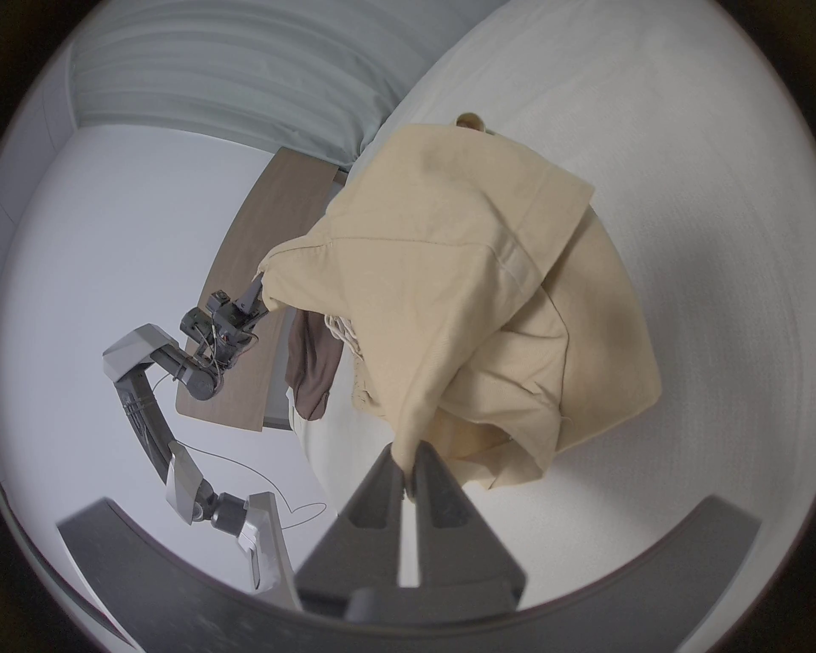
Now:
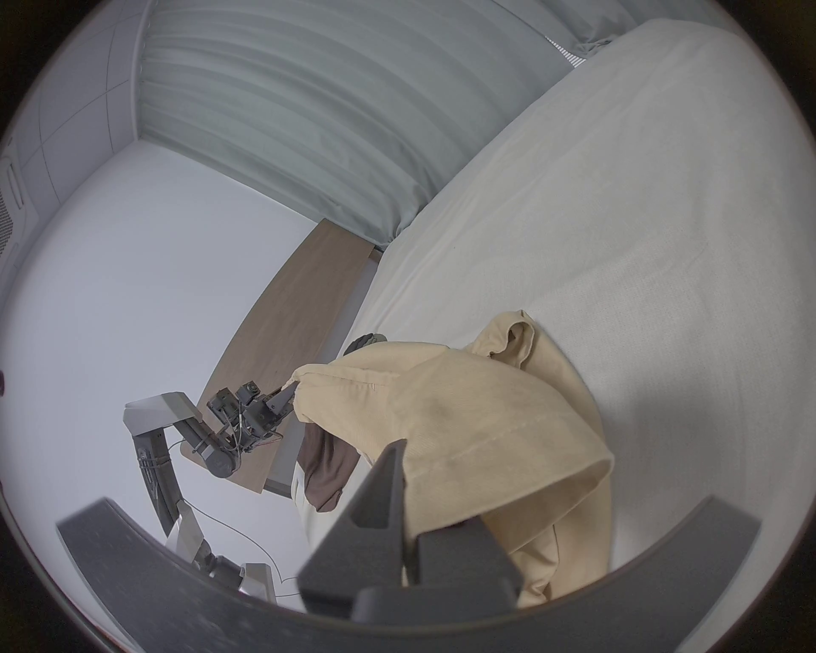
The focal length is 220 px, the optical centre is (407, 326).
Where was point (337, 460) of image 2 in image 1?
[321, 363]
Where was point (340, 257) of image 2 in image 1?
[303, 183]
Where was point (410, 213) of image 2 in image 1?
[373, 127]
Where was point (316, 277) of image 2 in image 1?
[281, 206]
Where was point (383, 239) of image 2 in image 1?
[347, 159]
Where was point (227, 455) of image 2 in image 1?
[207, 373]
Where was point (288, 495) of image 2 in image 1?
[287, 427]
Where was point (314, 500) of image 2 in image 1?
[304, 410]
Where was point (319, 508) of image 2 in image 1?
[309, 416]
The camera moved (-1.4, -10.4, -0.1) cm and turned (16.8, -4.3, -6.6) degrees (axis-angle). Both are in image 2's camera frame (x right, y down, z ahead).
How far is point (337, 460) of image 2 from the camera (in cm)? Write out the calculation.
Match in image 1: (321, 363)
Lens distortion: too large to triangulate
Depth by eye ≈ 42.6 cm
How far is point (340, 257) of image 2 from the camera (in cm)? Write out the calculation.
Match in image 1: (303, 183)
Lens distortion: too large to triangulate
Depth by eye ≈ 127.3 cm
